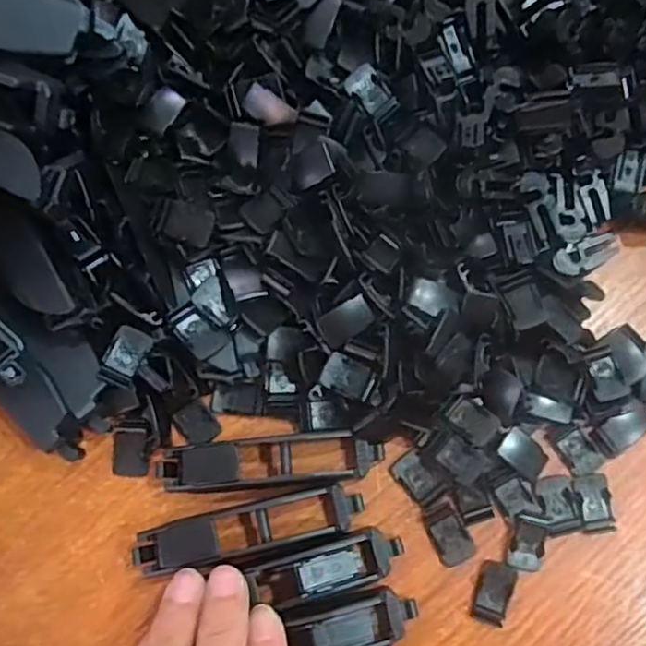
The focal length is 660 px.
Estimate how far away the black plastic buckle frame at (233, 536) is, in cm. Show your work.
Opposite edges: (131, 558), (364, 504)
Real size: about 8.1 cm
Apparent size = sqrt((364 - 131)^2 + (558 - 504)^2) = 239 px
Depth = focal length * real size / apparent size = 660 * 8.1 / 239 = 22.4 cm
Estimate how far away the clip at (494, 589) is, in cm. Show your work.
Opposite edges: (502, 561), (484, 623)
Real size: about 2.2 cm
Apparent size = sqrt((502 - 484)^2 + (623 - 561)^2) = 65 px
Depth = focal length * real size / apparent size = 660 * 2.2 / 65 = 22.3 cm
